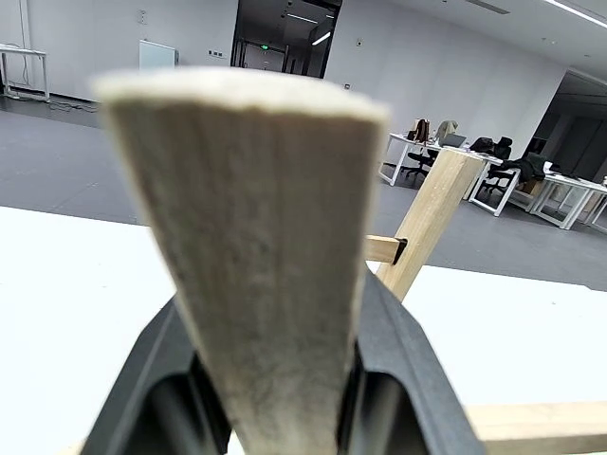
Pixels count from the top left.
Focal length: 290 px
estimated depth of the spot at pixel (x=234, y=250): 5 cm
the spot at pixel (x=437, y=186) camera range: 22 cm
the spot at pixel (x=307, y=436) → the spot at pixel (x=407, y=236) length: 20 cm
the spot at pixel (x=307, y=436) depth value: 7 cm
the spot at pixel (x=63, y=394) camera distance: 22 cm
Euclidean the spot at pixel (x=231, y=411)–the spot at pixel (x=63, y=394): 24 cm
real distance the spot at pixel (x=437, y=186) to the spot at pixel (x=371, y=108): 20 cm
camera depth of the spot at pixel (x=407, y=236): 24 cm
